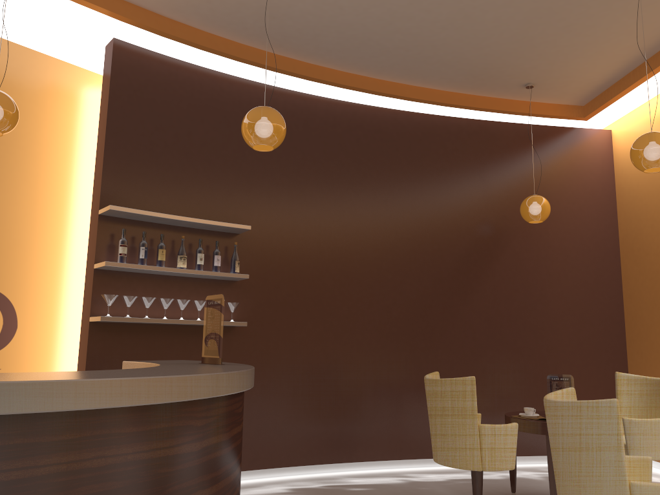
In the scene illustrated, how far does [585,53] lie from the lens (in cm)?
546

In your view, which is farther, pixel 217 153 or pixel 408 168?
pixel 408 168

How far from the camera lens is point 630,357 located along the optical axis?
20.8 ft

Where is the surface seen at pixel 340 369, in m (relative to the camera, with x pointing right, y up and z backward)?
(0.11, -1.20, -5.66)

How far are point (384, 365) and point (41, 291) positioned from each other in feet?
10.8

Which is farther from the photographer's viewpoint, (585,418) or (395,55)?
(395,55)

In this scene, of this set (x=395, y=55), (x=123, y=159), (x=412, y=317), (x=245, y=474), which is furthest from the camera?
(x=412, y=317)

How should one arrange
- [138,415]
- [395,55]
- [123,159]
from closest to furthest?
1. [138,415]
2. [123,159]
3. [395,55]

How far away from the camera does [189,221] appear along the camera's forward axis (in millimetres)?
4886

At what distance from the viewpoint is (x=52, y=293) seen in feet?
16.6

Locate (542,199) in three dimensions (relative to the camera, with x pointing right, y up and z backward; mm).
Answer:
(2152, 487, -5802)

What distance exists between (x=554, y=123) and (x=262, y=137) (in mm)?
4527

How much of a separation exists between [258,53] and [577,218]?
3.99m

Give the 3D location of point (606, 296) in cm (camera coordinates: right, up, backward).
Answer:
(311, -55, -647)

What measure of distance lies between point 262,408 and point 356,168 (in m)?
2.61

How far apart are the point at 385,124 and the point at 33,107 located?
11.3 feet

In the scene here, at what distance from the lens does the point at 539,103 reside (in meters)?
6.56

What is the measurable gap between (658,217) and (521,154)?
1.57m

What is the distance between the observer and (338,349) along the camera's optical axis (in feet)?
18.6

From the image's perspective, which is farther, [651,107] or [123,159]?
[651,107]

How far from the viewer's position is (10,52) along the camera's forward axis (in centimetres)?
501

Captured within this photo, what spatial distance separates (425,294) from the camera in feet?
19.9

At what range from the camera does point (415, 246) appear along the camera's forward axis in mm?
6139
